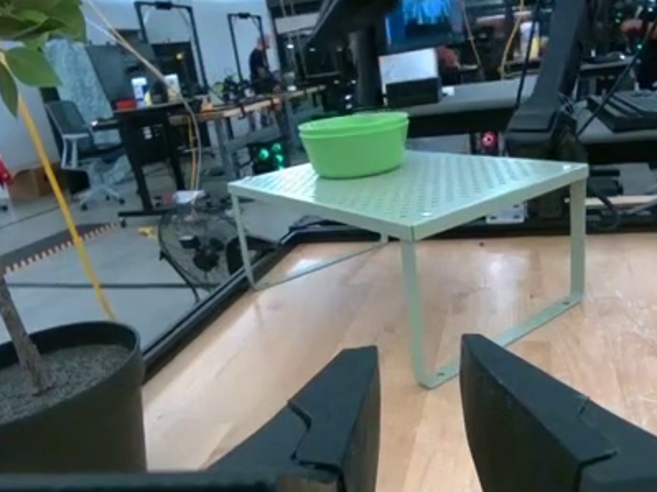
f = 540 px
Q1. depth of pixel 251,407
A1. 43.3 centimeters

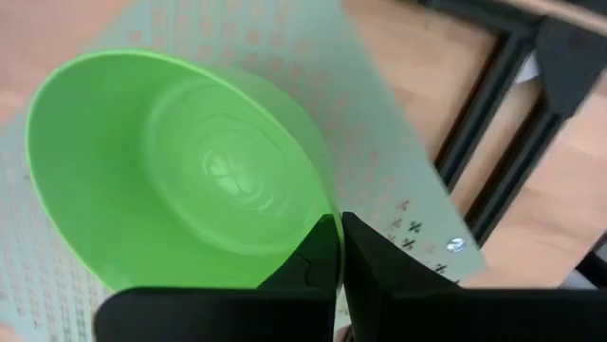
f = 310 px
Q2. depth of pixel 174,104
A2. 13.6 centimeters

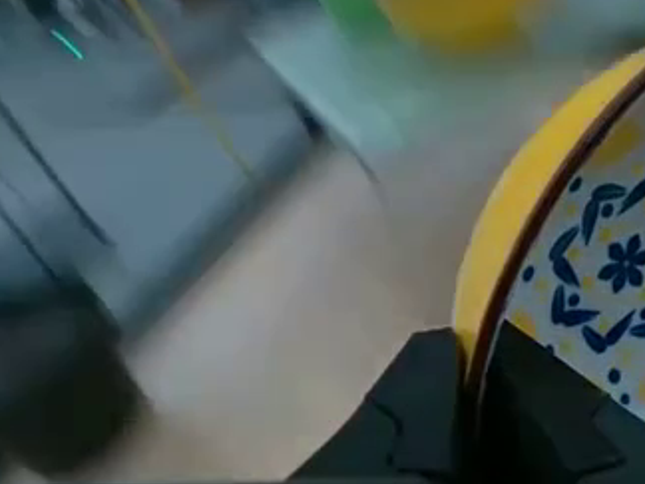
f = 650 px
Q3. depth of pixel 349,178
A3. 60.0 centimeters

